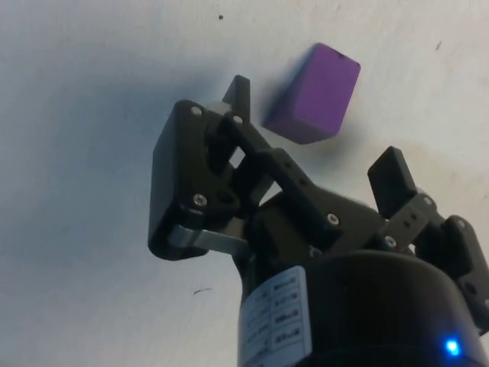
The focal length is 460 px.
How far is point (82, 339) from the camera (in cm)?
41.5
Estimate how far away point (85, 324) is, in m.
0.401
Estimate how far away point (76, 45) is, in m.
0.241
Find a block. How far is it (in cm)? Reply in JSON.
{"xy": [315, 92], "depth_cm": 23.8}
